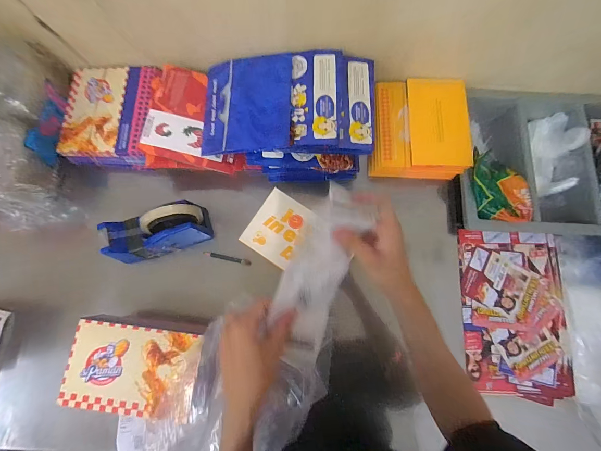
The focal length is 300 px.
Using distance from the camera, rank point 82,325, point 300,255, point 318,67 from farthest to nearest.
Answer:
point 318,67
point 82,325
point 300,255

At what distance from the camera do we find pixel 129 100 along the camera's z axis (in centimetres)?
54.5

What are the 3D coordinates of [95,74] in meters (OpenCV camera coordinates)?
(-0.386, -0.283, 0.559)

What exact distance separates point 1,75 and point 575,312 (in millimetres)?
1095

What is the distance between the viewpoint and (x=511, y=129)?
0.59m

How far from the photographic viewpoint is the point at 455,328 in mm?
529

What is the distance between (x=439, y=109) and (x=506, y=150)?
172 millimetres

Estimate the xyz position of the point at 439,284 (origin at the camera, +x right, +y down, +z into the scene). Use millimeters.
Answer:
(253, 108, 543)

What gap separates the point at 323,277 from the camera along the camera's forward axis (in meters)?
0.37

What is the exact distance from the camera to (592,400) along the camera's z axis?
520 mm

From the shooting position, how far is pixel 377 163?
0.55 meters

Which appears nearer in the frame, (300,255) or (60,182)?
(300,255)

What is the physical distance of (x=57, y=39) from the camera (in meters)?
0.51

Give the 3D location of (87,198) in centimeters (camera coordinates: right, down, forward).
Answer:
(-44.3, -5.6, 62.0)

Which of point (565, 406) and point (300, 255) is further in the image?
point (565, 406)

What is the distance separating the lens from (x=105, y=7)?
1.455ft

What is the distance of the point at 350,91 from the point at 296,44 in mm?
128

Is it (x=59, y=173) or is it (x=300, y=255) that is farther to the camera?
(x=59, y=173)

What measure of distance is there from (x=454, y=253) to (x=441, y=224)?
0.06 m

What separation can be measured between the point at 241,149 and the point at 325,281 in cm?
26.2

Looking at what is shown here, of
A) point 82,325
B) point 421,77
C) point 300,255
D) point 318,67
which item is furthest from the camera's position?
point 421,77

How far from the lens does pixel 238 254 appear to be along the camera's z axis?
615mm

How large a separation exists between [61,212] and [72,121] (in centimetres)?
18.4
